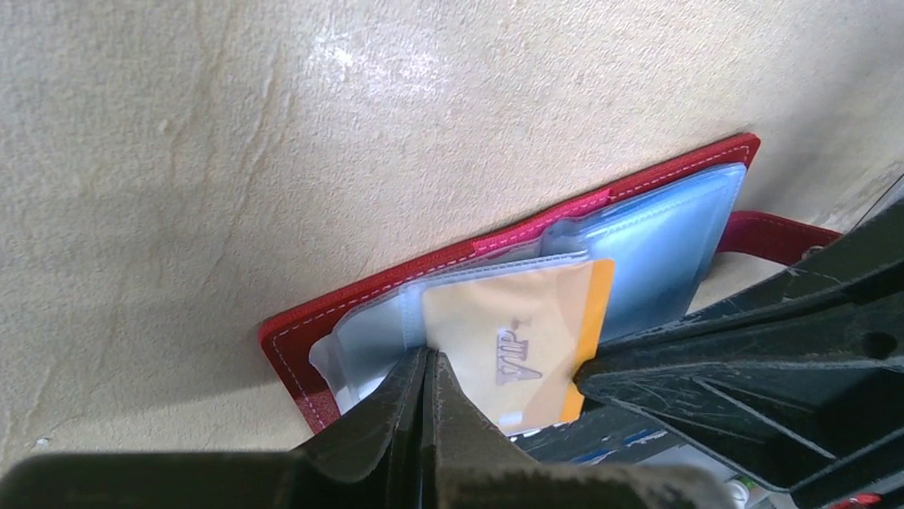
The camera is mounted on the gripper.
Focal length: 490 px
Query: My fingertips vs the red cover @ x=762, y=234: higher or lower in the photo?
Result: lower
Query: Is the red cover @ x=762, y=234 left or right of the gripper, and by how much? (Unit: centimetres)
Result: right by 12 cm
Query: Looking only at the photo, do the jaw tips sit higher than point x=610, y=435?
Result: yes
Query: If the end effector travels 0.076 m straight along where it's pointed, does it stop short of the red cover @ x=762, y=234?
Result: no
